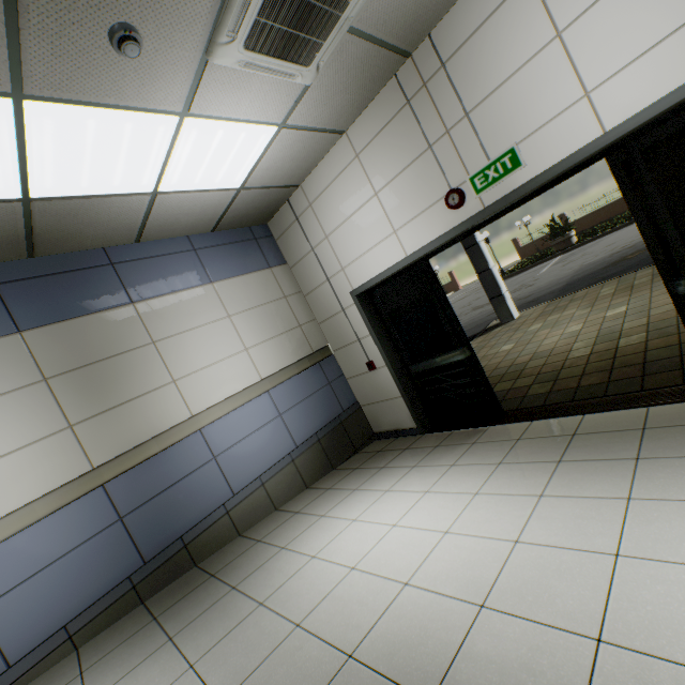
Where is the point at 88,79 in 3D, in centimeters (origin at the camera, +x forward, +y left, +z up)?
(207, 154, 159)

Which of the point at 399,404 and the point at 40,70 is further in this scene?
the point at 399,404

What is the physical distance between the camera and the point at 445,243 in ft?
12.9

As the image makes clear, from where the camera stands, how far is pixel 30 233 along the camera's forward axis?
311cm

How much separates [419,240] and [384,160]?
97 centimetres

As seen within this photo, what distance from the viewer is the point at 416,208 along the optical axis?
3805 millimetres

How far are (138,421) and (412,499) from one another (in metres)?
2.89

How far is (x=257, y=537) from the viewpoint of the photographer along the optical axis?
3619 millimetres

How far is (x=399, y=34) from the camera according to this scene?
2957 millimetres

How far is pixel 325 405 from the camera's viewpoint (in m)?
5.18

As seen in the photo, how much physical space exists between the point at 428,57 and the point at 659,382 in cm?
379

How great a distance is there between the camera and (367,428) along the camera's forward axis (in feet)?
18.1

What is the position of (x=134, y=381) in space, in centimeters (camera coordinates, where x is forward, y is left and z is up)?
(369, 224, -42)

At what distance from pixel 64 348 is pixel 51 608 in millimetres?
2242

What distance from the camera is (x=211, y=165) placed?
3400 mm

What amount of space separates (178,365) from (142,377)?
0.39m

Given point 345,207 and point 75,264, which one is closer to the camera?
point 75,264

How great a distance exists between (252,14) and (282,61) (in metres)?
0.46

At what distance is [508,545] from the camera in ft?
6.73

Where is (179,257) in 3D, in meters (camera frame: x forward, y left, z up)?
(4.41, 2.10, 1.09)

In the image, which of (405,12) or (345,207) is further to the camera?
(345,207)

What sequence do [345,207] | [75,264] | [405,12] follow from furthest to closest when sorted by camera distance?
[345,207] > [75,264] > [405,12]

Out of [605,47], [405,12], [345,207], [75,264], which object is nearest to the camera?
[605,47]
